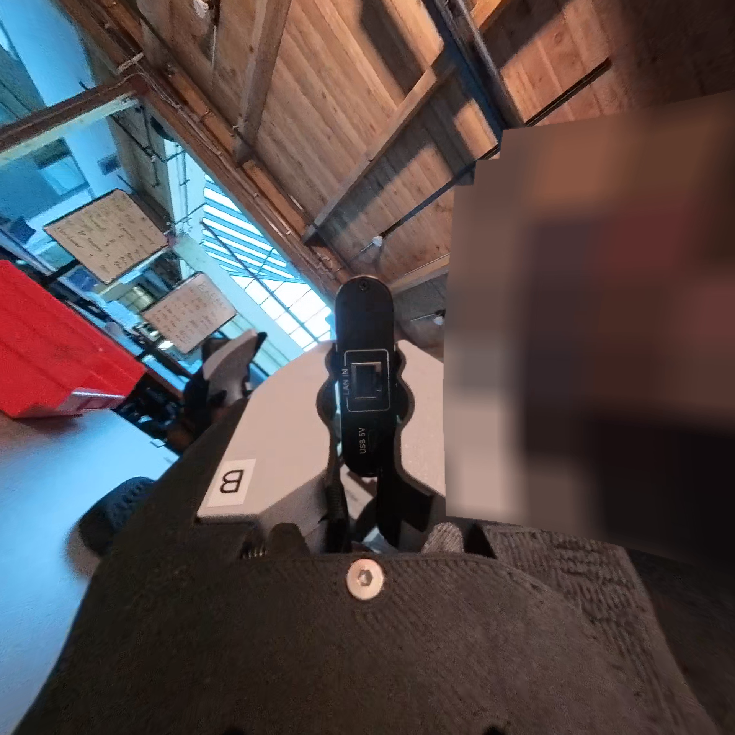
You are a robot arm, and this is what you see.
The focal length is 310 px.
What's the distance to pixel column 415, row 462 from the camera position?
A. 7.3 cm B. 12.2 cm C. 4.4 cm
A
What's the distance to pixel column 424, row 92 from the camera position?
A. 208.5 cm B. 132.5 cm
A
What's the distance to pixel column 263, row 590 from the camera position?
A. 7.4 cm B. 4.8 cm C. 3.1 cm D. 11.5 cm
B
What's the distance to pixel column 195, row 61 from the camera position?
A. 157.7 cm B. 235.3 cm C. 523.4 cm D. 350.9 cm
D
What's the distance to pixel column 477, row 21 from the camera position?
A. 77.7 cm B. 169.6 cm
B
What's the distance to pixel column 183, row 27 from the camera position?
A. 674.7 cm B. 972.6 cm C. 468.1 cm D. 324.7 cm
D
